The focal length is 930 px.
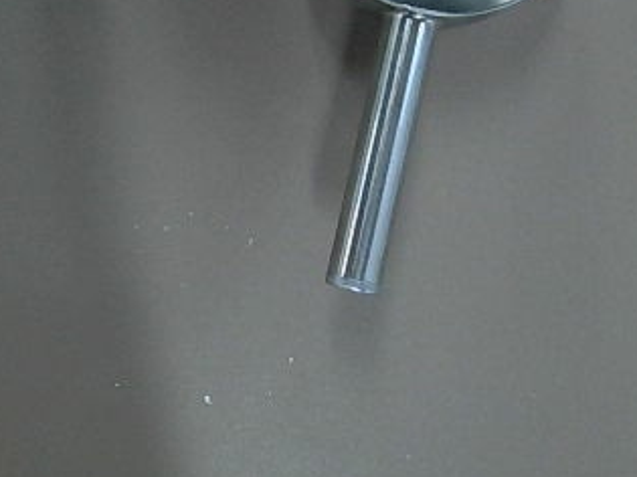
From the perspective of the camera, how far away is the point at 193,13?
1.190 ft

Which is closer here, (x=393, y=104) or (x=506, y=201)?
(x=393, y=104)

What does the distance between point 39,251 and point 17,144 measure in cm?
4.4

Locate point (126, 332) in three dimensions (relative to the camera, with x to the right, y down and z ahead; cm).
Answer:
(-7.8, 3.8, 37.4)

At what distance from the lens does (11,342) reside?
0.371 m

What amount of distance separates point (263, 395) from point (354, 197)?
0.338 ft

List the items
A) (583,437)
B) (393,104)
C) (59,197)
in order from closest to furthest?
1. (393,104)
2. (59,197)
3. (583,437)

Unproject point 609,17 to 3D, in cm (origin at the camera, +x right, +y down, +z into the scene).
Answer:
(11.2, -8.6, 37.4)

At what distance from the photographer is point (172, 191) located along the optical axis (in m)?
0.369

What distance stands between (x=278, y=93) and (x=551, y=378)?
0.158 m

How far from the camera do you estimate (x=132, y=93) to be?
364mm

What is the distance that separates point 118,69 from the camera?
0.363 metres

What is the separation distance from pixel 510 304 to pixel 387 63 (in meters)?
0.117

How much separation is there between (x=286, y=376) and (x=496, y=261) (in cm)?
9.6

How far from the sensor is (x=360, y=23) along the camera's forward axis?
368 millimetres

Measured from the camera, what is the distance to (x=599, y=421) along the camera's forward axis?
0.391 metres

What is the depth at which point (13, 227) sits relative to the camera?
36.6 centimetres

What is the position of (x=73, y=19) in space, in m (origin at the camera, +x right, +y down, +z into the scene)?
(-0.096, -0.087, 0.359)

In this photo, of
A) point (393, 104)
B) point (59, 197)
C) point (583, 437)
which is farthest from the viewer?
point (583, 437)

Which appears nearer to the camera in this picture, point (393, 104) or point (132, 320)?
point (393, 104)

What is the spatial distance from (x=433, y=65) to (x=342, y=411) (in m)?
0.143

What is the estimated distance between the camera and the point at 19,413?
37.4cm
